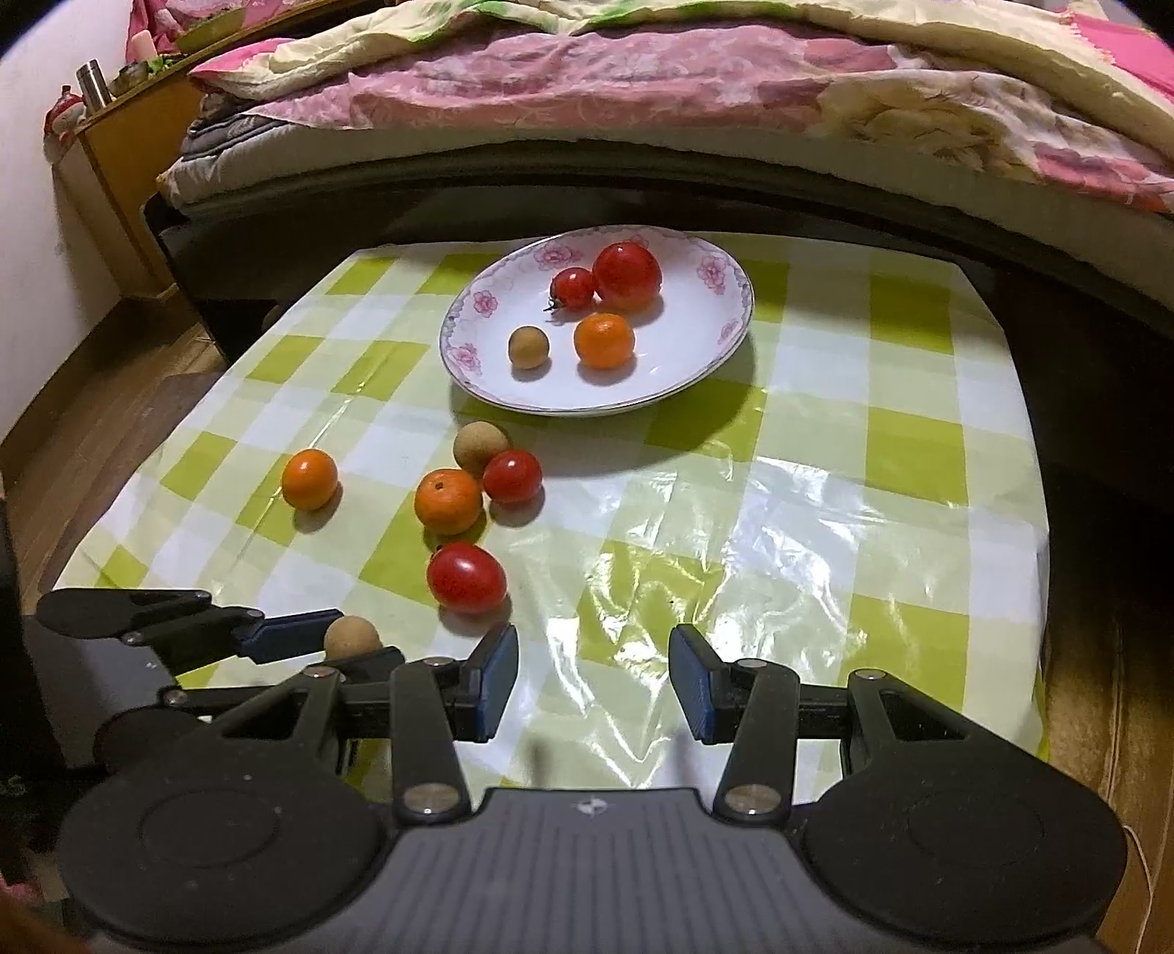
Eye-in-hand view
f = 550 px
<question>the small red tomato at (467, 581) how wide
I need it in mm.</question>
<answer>about 36 mm</answer>
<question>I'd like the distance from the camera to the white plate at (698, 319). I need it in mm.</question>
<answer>about 308 mm</answer>
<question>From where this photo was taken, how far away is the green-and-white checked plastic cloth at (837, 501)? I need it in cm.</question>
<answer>about 23.5 cm</answer>
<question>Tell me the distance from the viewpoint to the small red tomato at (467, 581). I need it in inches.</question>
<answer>about 8.6 in</answer>
